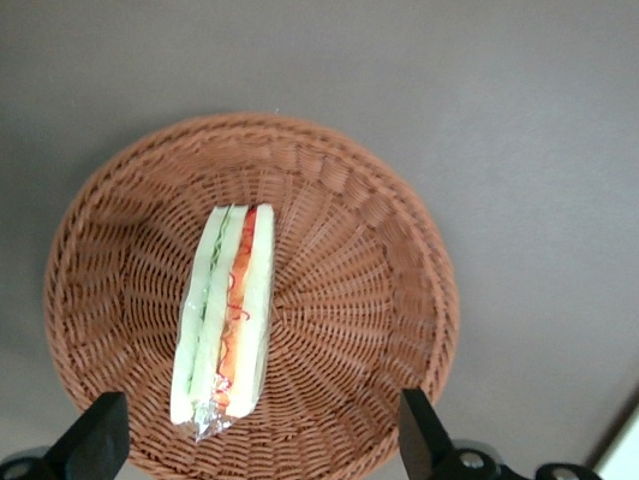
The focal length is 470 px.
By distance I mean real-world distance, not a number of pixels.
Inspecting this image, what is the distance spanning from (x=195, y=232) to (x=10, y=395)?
0.733 ft

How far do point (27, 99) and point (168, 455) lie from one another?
0.294 m

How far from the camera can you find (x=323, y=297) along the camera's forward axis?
0.367 meters

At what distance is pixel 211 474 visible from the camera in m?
0.365

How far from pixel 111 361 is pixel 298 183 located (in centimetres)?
20.2

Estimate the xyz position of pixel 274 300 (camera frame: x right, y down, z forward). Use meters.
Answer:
(-0.035, 0.047, 0.367)

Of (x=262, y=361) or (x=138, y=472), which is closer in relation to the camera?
(x=262, y=361)

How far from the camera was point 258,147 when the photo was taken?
12.73 inches

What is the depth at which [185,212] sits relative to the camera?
1.168ft

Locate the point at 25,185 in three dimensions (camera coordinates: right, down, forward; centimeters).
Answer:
(-23.0, -4.2, 36.5)

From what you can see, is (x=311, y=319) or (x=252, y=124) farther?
(x=311, y=319)

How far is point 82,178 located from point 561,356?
0.416 metres

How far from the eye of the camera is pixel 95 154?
36.0 cm

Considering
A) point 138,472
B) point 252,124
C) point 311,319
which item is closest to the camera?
point 252,124

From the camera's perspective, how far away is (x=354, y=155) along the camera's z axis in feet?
1.016

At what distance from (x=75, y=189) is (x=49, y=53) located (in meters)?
0.101

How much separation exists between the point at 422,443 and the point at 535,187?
0.972 feet

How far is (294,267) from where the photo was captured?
14.32 inches

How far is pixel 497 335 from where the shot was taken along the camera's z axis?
385mm

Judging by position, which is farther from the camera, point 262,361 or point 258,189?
point 258,189

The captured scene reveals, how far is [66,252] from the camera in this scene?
0.320 m

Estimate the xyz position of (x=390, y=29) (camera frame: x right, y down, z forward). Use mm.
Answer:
(52, -154, 341)

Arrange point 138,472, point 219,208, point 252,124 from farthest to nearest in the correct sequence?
point 138,472
point 219,208
point 252,124
